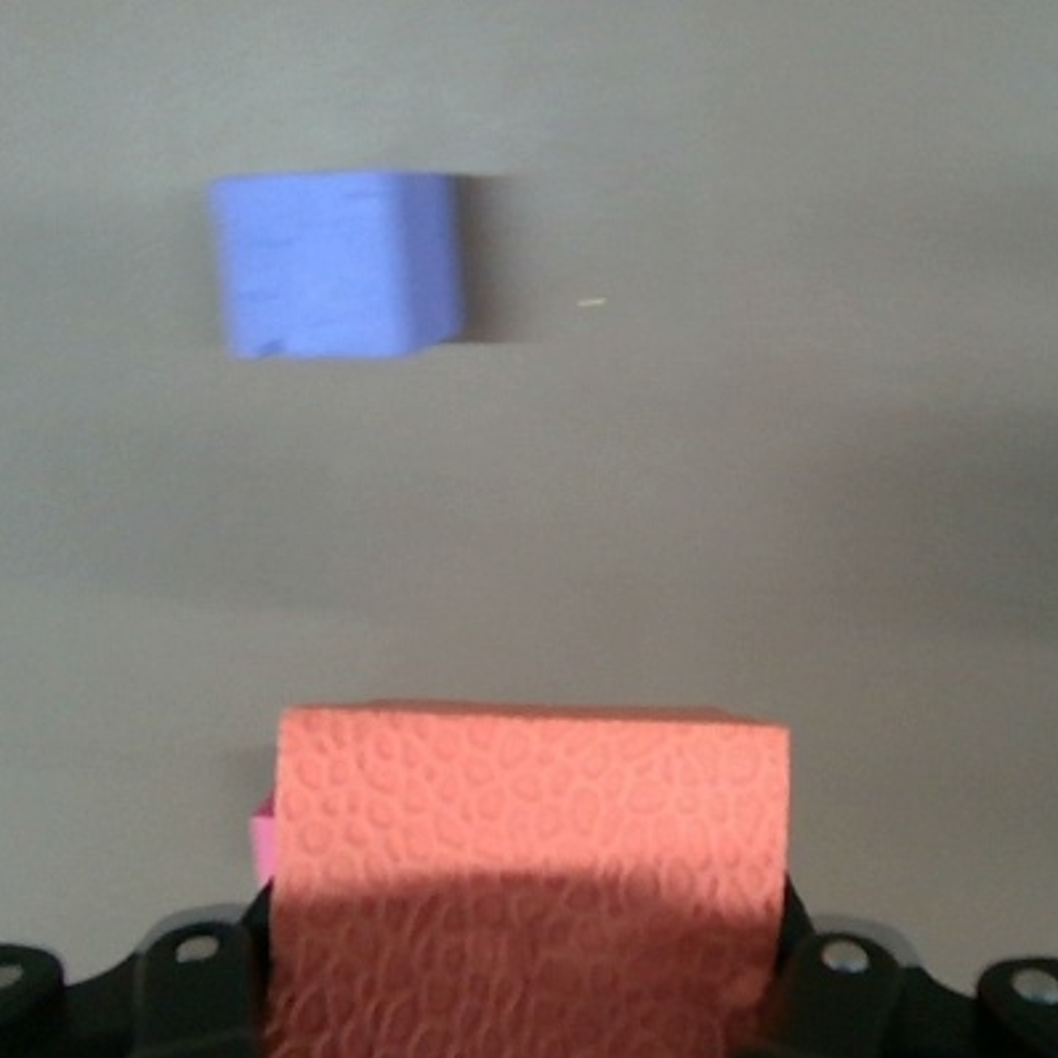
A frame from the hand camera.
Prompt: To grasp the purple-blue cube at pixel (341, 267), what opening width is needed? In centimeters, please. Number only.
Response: 5.7

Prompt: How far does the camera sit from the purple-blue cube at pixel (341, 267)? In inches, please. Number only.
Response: 13.1

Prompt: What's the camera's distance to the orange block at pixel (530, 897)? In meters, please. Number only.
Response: 0.113

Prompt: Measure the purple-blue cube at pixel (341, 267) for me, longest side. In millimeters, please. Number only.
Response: 85

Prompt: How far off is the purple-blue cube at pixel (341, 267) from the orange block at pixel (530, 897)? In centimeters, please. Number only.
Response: 26.1

